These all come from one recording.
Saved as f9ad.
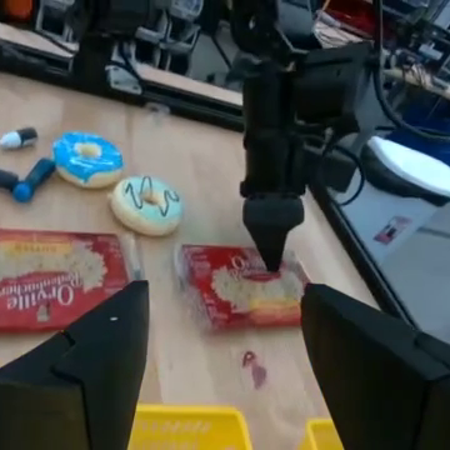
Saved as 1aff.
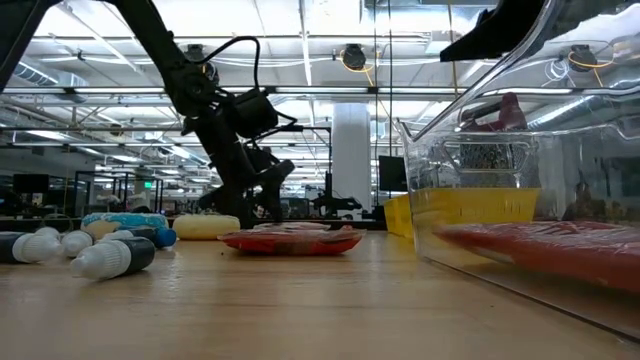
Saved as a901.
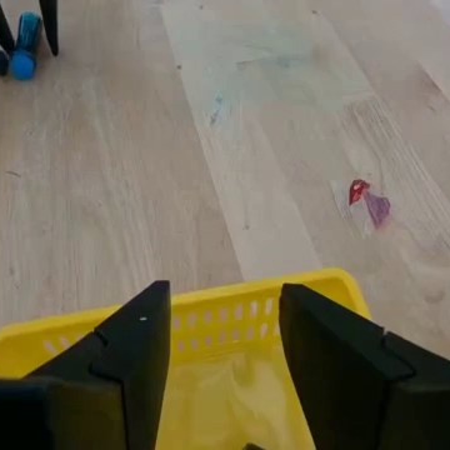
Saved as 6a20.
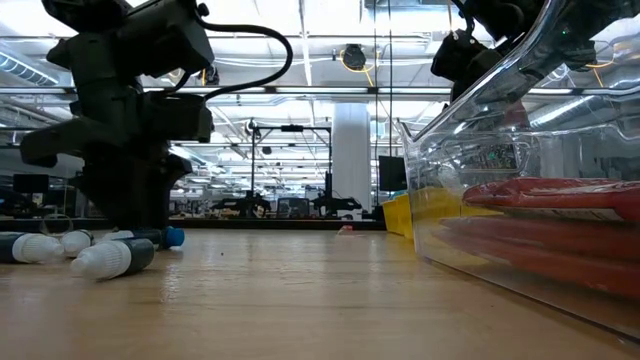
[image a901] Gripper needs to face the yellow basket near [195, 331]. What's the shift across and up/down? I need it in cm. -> left 1, down 6
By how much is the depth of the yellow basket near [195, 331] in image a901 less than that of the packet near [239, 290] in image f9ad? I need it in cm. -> 22
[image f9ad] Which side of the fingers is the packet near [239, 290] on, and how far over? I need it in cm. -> right 4
